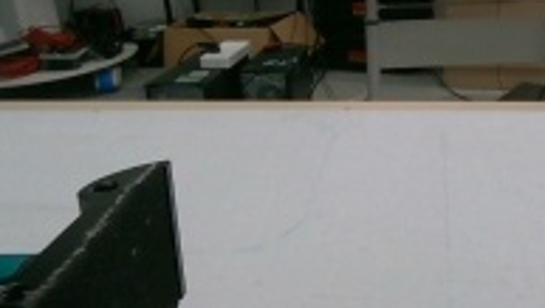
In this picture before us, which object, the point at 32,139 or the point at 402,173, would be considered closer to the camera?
the point at 402,173

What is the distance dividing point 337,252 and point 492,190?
98 millimetres

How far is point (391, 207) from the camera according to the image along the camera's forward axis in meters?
0.30

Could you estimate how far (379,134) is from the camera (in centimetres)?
40.1

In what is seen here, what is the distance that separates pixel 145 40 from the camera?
325.7 centimetres

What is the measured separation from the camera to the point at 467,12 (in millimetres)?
2509

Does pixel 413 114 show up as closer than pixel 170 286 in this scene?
No

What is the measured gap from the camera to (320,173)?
1.155 feet

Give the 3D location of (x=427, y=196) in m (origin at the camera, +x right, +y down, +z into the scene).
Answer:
(0.081, 0.022, 0.311)

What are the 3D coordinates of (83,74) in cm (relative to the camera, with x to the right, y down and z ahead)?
(-84.0, -35.6, 294.0)

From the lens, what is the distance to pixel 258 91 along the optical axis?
72.40 inches

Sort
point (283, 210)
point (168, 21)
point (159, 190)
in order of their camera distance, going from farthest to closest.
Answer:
point (168, 21), point (283, 210), point (159, 190)

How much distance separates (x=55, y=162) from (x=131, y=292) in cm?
34.3

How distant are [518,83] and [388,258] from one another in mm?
2503

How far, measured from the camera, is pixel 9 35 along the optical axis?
3.00 m

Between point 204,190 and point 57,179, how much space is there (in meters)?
0.10

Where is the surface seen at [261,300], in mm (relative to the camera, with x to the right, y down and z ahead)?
(-4, 58, 244)

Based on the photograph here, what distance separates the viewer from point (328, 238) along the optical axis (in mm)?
283

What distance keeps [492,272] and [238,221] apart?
127 millimetres

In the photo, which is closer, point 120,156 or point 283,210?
point 283,210

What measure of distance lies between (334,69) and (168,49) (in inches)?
30.26

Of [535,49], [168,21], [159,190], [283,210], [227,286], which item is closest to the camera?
[159,190]

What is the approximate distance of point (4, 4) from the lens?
2.94 meters
